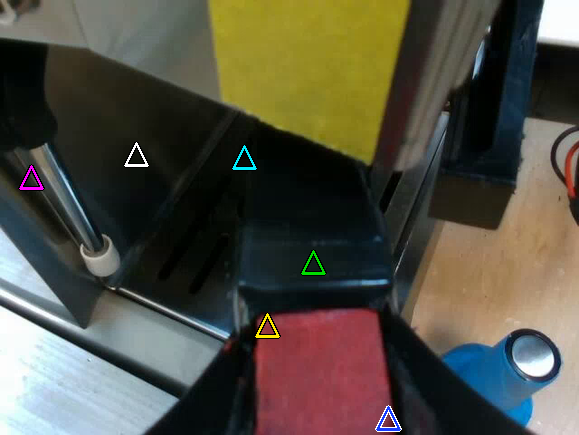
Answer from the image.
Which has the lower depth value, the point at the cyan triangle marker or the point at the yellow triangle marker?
The point at the yellow triangle marker
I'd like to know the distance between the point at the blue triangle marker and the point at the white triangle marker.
17.8 centimetres
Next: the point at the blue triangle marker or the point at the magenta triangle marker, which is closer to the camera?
The point at the blue triangle marker
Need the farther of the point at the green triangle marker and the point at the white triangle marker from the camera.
The point at the white triangle marker
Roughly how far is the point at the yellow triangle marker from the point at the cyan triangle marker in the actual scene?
21.6 centimetres
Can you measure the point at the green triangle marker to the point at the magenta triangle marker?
12.6 centimetres
